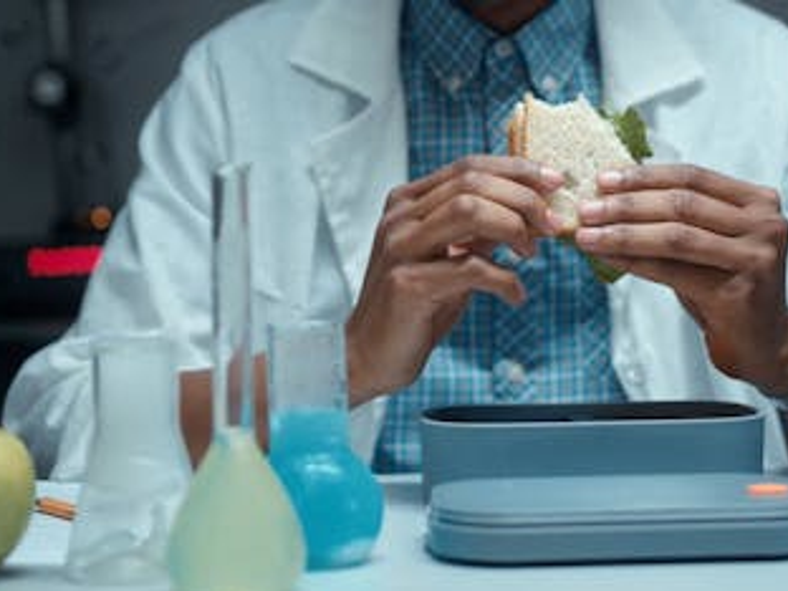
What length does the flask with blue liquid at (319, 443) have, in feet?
0.4 ft
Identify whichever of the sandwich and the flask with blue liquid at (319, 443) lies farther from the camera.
The sandwich
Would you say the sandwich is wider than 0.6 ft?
No
